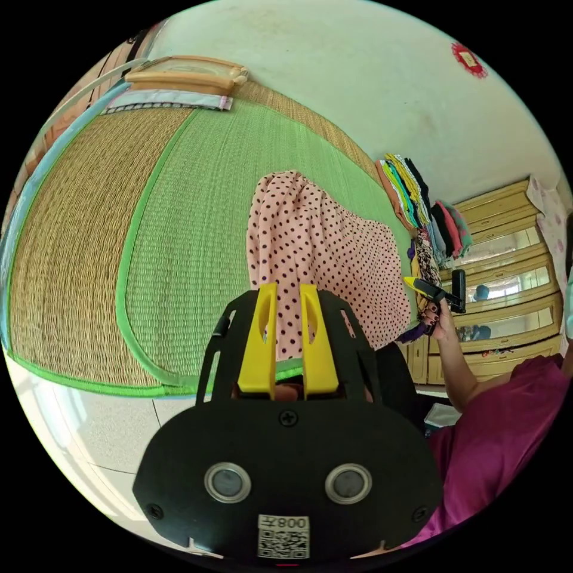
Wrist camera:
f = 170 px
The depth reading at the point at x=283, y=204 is 14.5 in.
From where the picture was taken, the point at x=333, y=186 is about 22.9 in away.
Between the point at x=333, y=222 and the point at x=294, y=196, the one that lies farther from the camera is the point at x=333, y=222.
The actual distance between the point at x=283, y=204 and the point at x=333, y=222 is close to 6.7 in.
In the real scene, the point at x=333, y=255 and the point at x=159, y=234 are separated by 16.6 in, point to point.
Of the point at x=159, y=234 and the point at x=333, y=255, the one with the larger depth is the point at x=333, y=255.
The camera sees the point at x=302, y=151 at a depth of 20.5 in.
